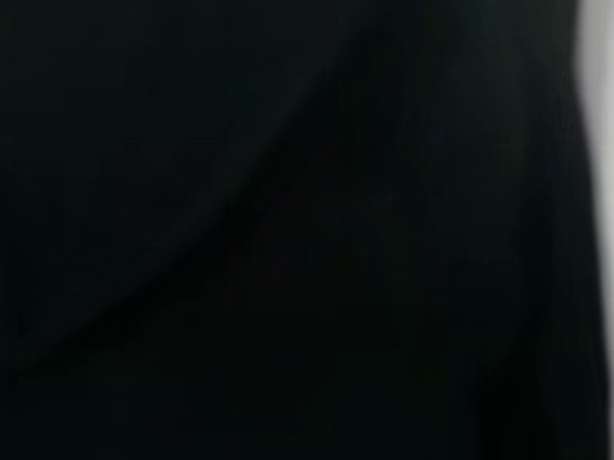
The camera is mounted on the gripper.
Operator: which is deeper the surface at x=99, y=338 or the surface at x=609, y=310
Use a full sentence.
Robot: From the camera's viewpoint, the farther of the surface at x=99, y=338 and the surface at x=609, y=310 is the surface at x=99, y=338.
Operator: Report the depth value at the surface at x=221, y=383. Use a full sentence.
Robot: The depth at the surface at x=221, y=383 is 27.7 cm.
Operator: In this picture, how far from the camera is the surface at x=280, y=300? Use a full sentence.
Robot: The range from the camera to the surface at x=280, y=300 is 28.1 cm.
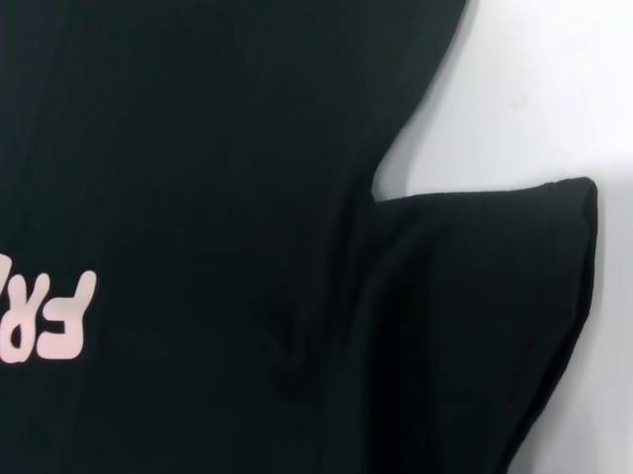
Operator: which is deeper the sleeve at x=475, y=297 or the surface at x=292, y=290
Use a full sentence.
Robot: From the camera's viewpoint, the farther of the sleeve at x=475, y=297 and the surface at x=292, y=290 is the surface at x=292, y=290.
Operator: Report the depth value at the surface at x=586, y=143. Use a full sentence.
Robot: The depth at the surface at x=586, y=143 is 21.7 cm.
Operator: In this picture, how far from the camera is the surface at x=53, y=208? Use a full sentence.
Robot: The range from the camera to the surface at x=53, y=208 is 35.2 cm.
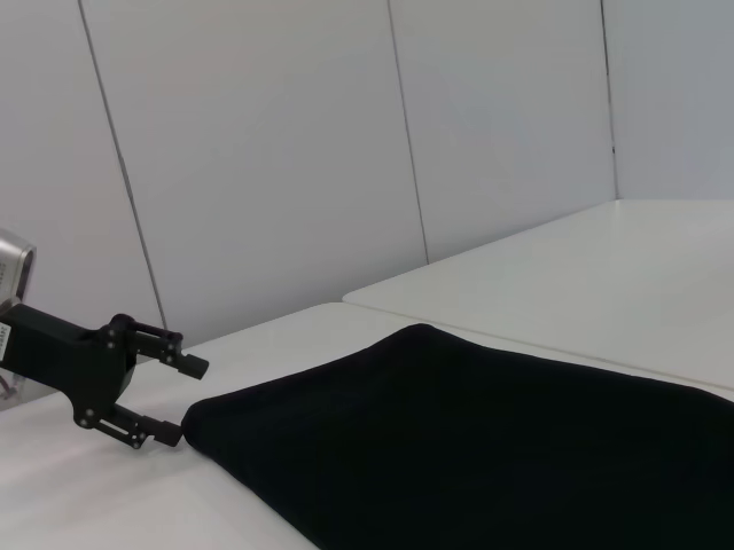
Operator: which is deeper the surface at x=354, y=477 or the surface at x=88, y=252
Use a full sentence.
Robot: From the camera's viewpoint, the farther of the surface at x=354, y=477 and the surface at x=88, y=252 is the surface at x=88, y=252.
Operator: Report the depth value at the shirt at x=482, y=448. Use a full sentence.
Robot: The depth at the shirt at x=482, y=448 is 45.4 cm.
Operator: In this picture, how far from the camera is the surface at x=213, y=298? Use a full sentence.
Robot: The range from the camera to the surface at x=213, y=298 is 88.6 cm.
